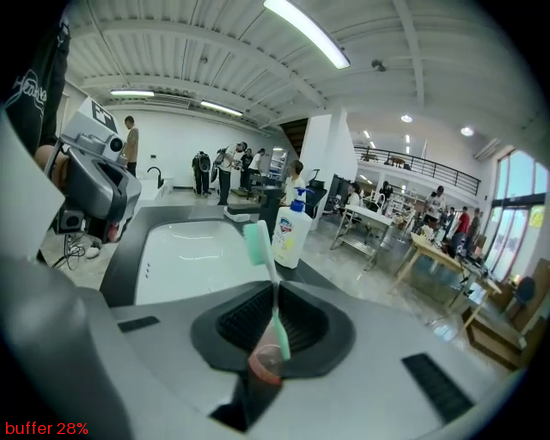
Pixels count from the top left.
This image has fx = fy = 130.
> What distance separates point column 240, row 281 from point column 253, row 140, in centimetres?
The distance of point column 240, row 281 from point column 253, row 140 is about 507 centimetres.
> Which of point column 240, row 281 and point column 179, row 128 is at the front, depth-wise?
The nearer to the camera, of point column 240, row 281 and point column 179, row 128, is point column 240, row 281.
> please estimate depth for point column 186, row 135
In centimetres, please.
The estimated depth of point column 186, row 135 from the camera is 313 centimetres.
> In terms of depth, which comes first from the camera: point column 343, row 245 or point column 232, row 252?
Between point column 343, row 245 and point column 232, row 252, the one closer to the camera is point column 232, row 252.
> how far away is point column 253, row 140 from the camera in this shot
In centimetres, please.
The distance from the camera to point column 253, row 140 comes out to 427 centimetres.
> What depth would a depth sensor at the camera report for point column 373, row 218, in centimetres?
In camera coordinates, point column 373, row 218 has a depth of 148 centimetres.
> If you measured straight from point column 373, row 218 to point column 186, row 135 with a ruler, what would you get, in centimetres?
As the crow flies, point column 373, row 218 to point column 186, row 135 is 506 centimetres.
